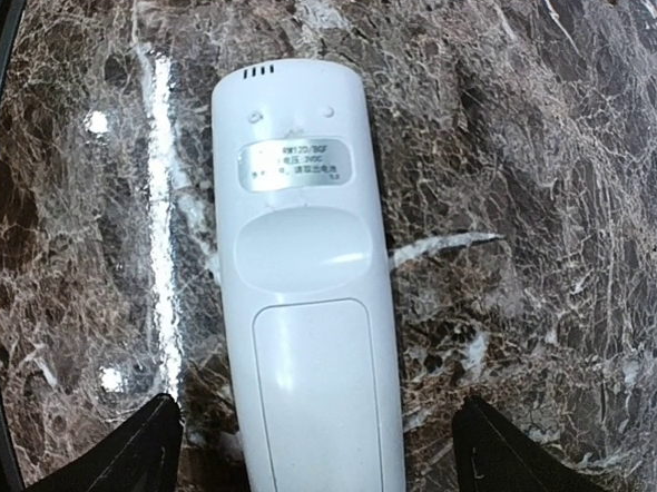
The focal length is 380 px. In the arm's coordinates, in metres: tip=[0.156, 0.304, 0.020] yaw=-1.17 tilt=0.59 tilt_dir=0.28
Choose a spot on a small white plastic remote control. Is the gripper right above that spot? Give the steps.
Small white plastic remote control: pixel (307, 303)
Where the gripper would land: (319, 419)
Gap right in the image: about -0.002 m
Gap up in the image: about 0.033 m
Image right, in the arm's axes = (cos(yaw), sin(yaw)) = (cos(-1.17), sin(-1.17)) = (0.390, -0.921)
Image up, in the arm's axes = (-sin(yaw), cos(yaw)) = (0.921, 0.390)
Move = gap right * image right + gap up * image up = -0.002 * (0.390, -0.921) + 0.033 * (0.921, 0.390) = (0.030, 0.015) m
New position = tip + move = (0.156, 0.304) + (0.030, 0.015) = (0.186, 0.319) m
Distance to move = sqrt(0.030^2 + 0.015^2) = 0.034 m
Lined up (within 0.02 m)? 0.034 >= 0.02, so no
